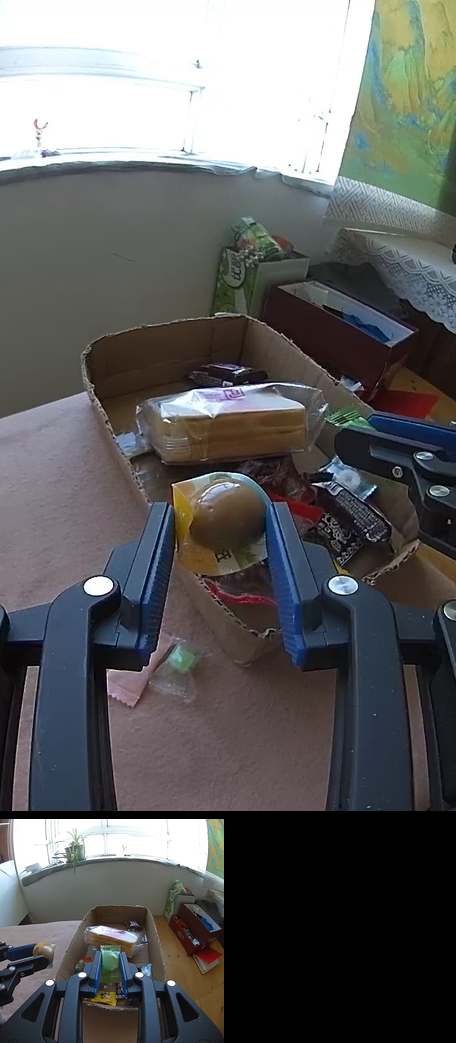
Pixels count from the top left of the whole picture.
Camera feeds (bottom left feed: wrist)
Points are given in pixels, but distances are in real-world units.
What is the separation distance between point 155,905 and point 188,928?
31.1 cm

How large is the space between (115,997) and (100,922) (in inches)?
9.31

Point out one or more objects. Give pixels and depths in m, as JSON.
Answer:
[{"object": "green wafer packet", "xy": [110, 962], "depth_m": 0.119}, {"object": "dark red box", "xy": [193, 931], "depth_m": 0.518}, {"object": "dark chocolate bar", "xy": [132, 925], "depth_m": 0.265}, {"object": "box wall", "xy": [72, 946], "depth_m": 0.207}, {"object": "wooden floor", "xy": [186, 982], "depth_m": 0.391}, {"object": "bagged sponge cake", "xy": [113, 938], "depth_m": 0.201}]

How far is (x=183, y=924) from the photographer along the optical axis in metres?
0.593

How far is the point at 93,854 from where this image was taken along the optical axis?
1084mm

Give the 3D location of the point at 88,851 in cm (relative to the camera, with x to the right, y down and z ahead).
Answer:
(-29.8, -101.6, 106.0)

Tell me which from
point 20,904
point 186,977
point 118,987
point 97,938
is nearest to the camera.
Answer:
point 118,987

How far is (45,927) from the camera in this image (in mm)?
350

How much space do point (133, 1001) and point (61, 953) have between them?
218 mm

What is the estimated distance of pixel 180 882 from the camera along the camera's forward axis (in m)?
0.613

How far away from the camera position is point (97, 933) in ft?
0.683

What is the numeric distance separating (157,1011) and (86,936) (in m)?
0.191

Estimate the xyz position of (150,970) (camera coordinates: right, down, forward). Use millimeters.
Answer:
(78, 81, 196)

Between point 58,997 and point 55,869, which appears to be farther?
point 55,869

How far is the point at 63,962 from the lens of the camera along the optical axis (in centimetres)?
17.2

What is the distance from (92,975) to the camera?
79 millimetres

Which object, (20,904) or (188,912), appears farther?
(20,904)

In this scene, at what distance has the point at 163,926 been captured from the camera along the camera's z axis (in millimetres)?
716
